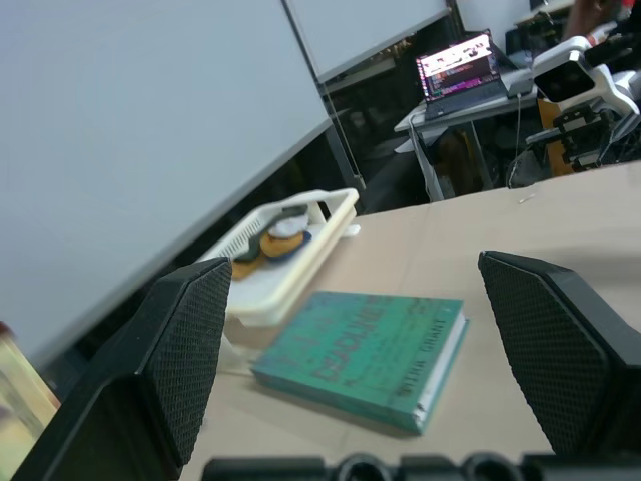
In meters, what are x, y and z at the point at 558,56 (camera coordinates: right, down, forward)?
(0.207, -0.163, 0.337)

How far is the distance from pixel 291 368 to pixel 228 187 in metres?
0.571

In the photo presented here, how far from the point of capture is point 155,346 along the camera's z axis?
6.5cm

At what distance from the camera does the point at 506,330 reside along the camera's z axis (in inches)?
3.70

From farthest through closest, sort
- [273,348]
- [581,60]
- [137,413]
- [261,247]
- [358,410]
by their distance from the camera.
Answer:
[261,247]
[273,348]
[358,410]
[581,60]
[137,413]

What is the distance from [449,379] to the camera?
0.408 metres

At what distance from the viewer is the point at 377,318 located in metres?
0.490

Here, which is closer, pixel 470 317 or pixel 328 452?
pixel 328 452

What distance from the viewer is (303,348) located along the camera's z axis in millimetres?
494

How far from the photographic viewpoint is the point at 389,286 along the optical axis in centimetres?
59.3

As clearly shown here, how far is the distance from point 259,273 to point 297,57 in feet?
2.312

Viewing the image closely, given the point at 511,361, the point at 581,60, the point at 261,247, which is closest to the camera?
the point at 511,361

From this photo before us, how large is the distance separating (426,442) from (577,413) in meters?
0.329

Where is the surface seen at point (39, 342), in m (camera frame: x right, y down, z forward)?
(-0.466, 0.164, 0.650)

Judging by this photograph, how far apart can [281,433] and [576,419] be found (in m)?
0.410

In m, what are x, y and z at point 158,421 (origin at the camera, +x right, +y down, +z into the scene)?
(-0.027, 0.030, 0.065)

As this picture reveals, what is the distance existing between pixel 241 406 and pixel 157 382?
0.470m

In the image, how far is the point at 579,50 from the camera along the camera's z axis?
331mm

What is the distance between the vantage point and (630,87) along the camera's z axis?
0.335 meters

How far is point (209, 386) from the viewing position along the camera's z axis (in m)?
0.088

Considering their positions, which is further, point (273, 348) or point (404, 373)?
point (273, 348)

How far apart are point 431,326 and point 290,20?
1.007 metres

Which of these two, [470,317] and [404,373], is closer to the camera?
[404,373]
